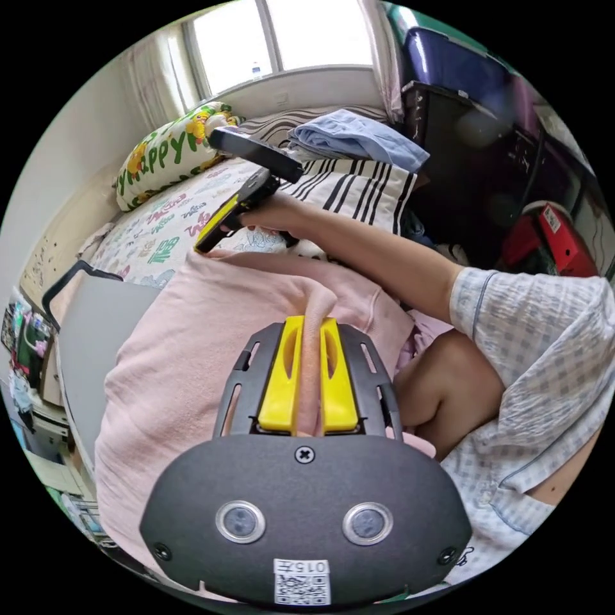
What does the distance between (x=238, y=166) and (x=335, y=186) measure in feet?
2.141

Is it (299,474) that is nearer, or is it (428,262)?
(299,474)

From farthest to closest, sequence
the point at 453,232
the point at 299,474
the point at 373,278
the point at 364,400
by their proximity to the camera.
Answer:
the point at 453,232 → the point at 373,278 → the point at 364,400 → the point at 299,474

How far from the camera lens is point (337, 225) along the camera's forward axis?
0.208 metres

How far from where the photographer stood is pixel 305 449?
46 mm

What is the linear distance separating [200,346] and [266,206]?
0.607 feet

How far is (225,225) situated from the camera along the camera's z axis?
0.211 m

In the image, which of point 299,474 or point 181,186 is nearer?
point 299,474

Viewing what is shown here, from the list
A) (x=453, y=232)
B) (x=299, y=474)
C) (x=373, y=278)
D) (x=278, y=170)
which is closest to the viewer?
(x=299, y=474)

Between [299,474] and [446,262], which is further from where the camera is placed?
[446,262]

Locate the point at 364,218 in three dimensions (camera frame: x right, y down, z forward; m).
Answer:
(0.109, -0.187, 0.316)

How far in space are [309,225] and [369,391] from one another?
0.205 metres

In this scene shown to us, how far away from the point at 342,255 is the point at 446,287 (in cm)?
13.8

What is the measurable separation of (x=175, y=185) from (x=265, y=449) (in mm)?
1502

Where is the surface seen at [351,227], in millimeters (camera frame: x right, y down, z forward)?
(52, -107, 206)

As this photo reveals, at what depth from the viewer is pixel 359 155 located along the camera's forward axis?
1.230 ft

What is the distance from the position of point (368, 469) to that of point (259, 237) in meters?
0.359

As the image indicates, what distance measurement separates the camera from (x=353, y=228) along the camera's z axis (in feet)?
0.674

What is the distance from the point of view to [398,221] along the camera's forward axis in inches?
13.31

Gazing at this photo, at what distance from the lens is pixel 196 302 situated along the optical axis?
0.198 m

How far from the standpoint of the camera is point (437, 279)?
0.180 meters

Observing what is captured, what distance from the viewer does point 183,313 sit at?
7.49 inches

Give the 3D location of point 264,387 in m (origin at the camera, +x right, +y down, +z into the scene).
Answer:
(-0.020, 0.033, 0.074)
